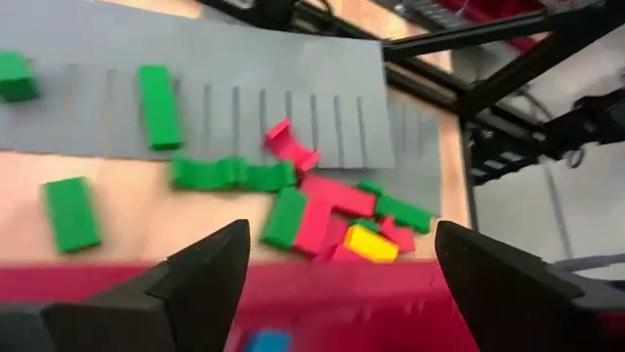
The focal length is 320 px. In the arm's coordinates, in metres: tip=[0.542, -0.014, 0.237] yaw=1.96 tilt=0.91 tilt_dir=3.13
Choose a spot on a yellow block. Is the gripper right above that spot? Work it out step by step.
Yellow block: pixel (365, 242)
Where the gripper would land: (217, 299)
Offset right in the picture: about 0.147 m
Offset up in the picture: about 0.062 m
Picture right, in the arm's axes = (cos(yaw), sin(yaw)) = (cos(1.96), sin(1.96)) = (-0.379, 0.925)
Picture up, in the arm's axes = (-sin(yaw), cos(yaw)) = (-0.925, -0.379)
Move = offset right * picture right + offset up * picture up = 0.147 * (-0.379, 0.925) + 0.062 * (-0.925, -0.379) = (-0.113, 0.112) m
Target = tip + move = (0.542, -0.014) + (-0.113, 0.112) = (0.429, 0.098) m
Length of the move = sqrt((-0.113)^2 + 0.112^2) = 0.159 m
Lined up (within 0.02 m)? 0.159 >= 0.02, so no
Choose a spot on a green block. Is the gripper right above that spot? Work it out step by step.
Green block: pixel (72, 219)
Where the gripper would land: (217, 299)
Offset right in the picture: about -0.129 m
Offset up in the picture: about 0.055 m
Picture right, in the arm's axes = (cos(yaw), sin(yaw)) = (cos(1.96), sin(1.96)) = (-0.379, 0.925)
Picture up, in the arm's axes = (-sin(yaw), cos(yaw)) = (-0.925, -0.379)
Move = offset right * picture right + offset up * picture up = -0.129 * (-0.379, 0.925) + 0.055 * (-0.925, -0.379) = (-0.002, -0.140) m
Target = tip + move = (0.542, -0.014) + (-0.002, -0.140) = (0.540, -0.154) m
Length of the move = sqrt((-0.002)^2 + (-0.140)^2) = 0.140 m
Lined up (within 0.02 m)? 0.140 >= 0.02, so no
